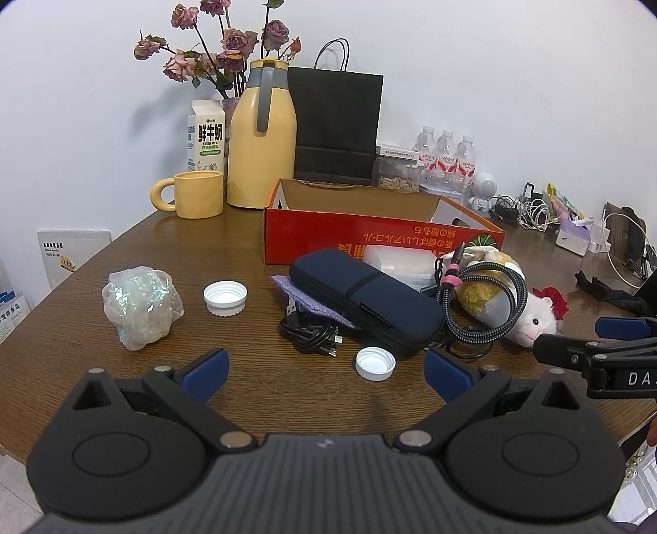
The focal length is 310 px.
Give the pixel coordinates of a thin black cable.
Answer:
(312, 335)

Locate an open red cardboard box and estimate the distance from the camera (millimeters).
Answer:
(361, 242), 365 millimeters

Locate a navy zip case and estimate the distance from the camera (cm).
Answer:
(370,300), 24.1 cm

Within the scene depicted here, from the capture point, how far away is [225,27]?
0.604 meters

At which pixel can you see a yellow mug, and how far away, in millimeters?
[193, 199], 496 millimeters

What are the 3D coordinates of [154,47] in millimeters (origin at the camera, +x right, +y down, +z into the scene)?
(-400, -527, 477)

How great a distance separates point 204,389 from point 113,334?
6.90 inches

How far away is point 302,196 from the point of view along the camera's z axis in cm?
55.5

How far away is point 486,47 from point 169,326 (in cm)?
104.2

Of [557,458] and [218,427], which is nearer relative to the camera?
[557,458]

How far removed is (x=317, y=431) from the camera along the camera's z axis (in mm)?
170

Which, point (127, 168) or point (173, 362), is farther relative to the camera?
point (127, 168)

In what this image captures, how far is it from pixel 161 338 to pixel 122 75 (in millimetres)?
910

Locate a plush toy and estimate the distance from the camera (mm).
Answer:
(530, 316), 240 mm

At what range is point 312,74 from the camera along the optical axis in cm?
61.2

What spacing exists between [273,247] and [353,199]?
0.850ft

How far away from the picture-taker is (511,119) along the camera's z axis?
0.747 meters

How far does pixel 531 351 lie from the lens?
0.835ft

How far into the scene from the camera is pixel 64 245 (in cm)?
83.1

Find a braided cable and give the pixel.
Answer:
[485, 304]

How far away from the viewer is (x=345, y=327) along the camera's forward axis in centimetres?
26.6

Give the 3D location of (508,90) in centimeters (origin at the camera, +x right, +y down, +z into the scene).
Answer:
(57.0, -57.7, 70.3)
